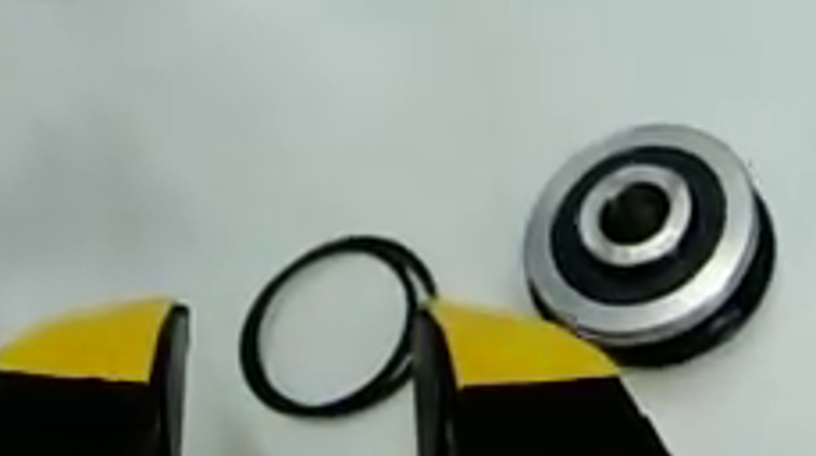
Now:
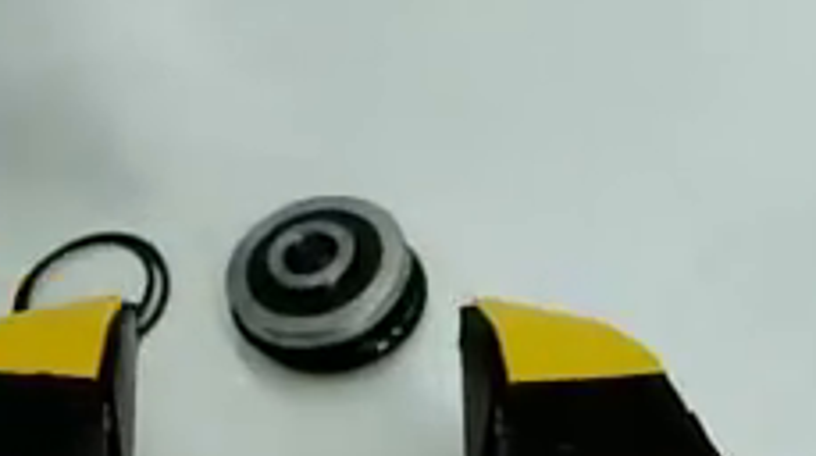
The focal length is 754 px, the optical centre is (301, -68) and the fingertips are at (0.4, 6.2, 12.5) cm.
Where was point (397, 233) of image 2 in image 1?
[733, 169]
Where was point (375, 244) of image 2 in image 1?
[715, 188]
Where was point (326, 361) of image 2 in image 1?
[672, 350]
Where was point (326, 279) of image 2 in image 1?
[663, 247]
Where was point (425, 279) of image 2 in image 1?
[764, 213]
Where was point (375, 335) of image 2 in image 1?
[729, 307]
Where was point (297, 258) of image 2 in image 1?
[617, 222]
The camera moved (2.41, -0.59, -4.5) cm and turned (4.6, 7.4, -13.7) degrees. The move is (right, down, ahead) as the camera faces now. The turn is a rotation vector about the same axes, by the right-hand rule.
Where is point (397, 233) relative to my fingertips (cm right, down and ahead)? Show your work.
Same point in image 1: (733, 169)
Lens distortion: too large to triangulate
Depth ≈ 15.7 cm
Right of the camera ≈ 2.1 cm
Down from the camera ≈ 6.7 cm
Offset = (right, down, depth) - fingertips = (2.1, 6.7, 15.7) - (0.4, 6.2, 12.5) = (1.7, 0.5, 3.2) cm
Would closing now pinch that exact spot? no
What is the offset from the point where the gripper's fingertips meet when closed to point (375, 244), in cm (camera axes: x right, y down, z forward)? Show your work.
Same point in image 1: (715, 188)
Lens distortion: too large to triangulate
Depth ≈ 15.6 cm
Right of the camera ≈ 1.6 cm
Down from the camera ≈ 6.9 cm
Offset = (right, down, depth) - fingertips = (1.6, 6.9, 15.6) - (0.4, 6.2, 12.5) = (1.2, 0.7, 3.1) cm
Would closing now pinch that exact spot? no
